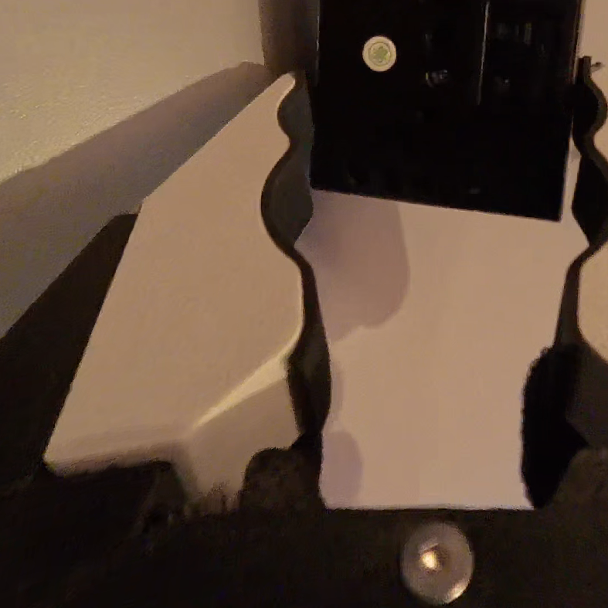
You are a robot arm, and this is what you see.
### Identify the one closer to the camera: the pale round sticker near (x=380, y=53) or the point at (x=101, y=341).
point at (x=101, y=341)

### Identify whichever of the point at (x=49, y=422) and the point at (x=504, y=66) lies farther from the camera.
point at (x=504, y=66)

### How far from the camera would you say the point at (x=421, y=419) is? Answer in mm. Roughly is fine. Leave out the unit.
189

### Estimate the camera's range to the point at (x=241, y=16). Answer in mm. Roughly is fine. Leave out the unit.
141

